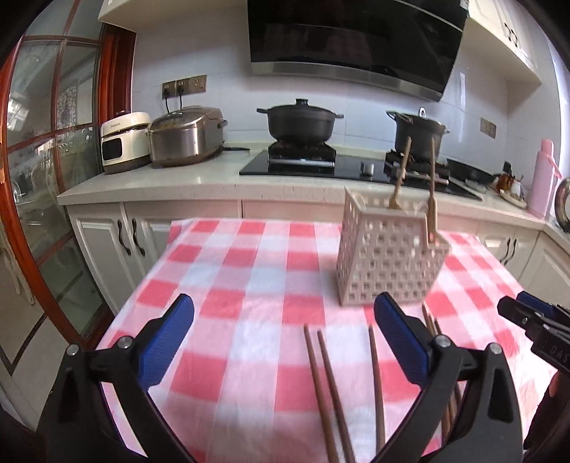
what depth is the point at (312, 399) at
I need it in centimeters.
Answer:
Somewhere near 17.3 cm.
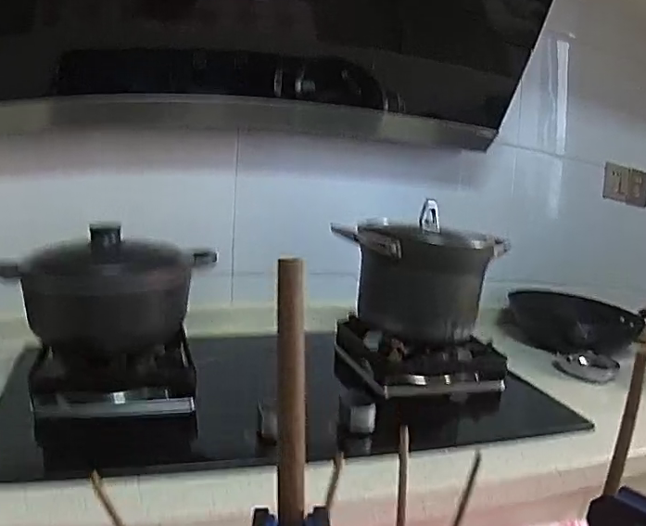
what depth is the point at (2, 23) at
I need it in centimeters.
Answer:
Somewhere near 69.4 cm.
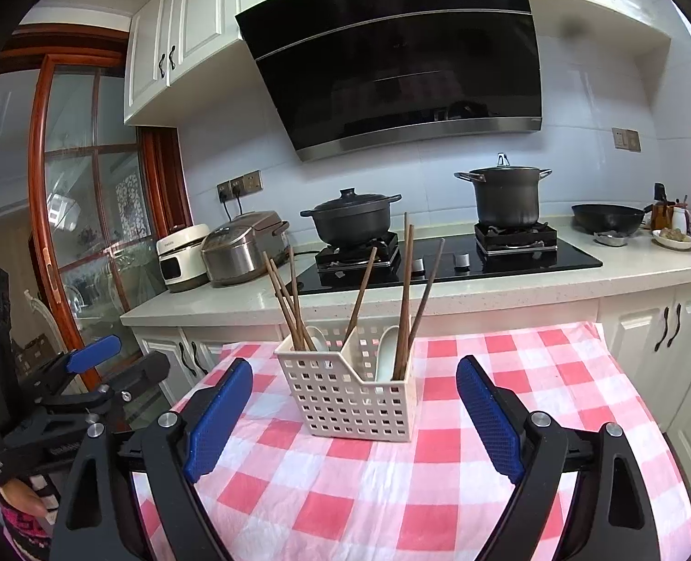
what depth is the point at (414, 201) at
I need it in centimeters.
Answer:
Somewhere near 103.3 cm.
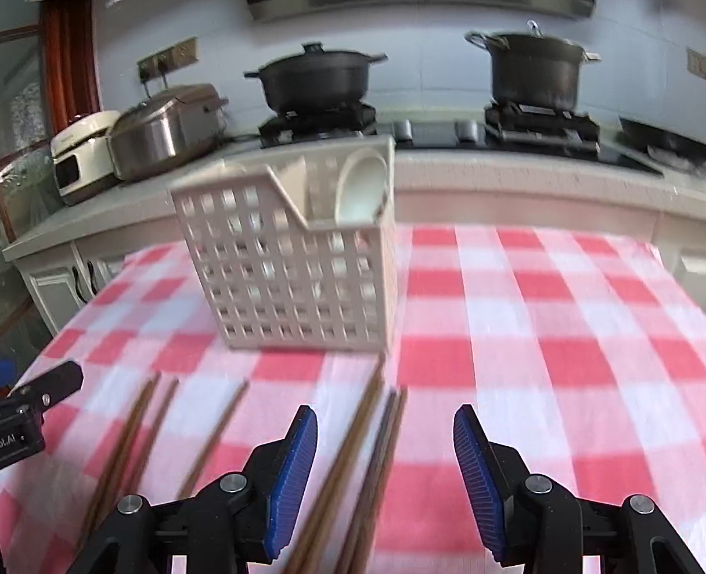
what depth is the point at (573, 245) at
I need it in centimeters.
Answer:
Somewhere near 40.3 cm.
